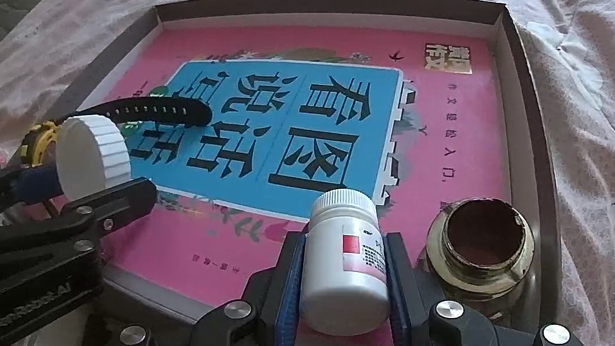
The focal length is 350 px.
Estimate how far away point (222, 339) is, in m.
0.066
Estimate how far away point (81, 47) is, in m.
0.295
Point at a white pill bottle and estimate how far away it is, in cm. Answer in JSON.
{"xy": [345, 284], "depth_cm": 8.9}
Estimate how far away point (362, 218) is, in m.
0.114
